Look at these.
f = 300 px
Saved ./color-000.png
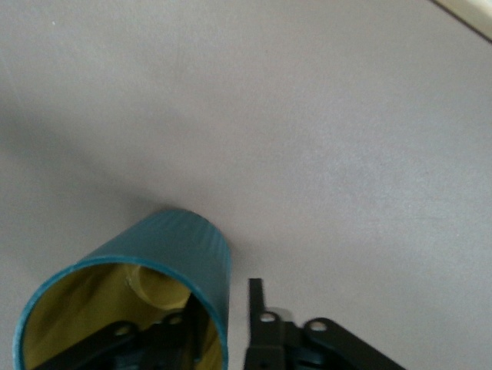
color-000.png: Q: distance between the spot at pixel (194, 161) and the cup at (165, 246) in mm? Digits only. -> 76
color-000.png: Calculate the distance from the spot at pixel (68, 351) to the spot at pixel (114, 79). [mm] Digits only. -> 157
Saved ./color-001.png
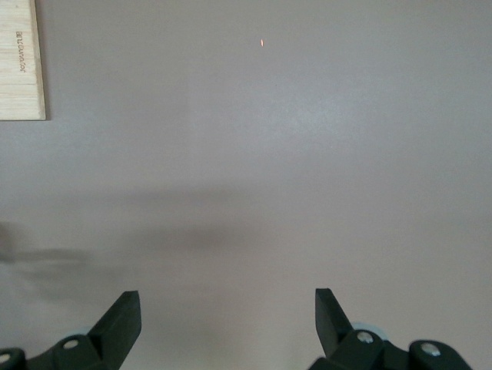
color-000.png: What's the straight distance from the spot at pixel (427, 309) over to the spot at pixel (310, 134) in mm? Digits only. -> 156
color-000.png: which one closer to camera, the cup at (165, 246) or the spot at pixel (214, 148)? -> cup at (165, 246)
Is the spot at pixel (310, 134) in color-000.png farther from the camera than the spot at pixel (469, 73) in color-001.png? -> no
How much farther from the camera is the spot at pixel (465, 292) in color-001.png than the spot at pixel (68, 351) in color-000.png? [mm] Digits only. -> 495
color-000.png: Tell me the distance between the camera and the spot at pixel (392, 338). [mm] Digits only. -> 220
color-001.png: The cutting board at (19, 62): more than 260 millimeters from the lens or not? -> yes
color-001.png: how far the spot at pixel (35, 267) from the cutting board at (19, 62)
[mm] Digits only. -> 403
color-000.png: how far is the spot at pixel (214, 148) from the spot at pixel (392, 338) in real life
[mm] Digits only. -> 192
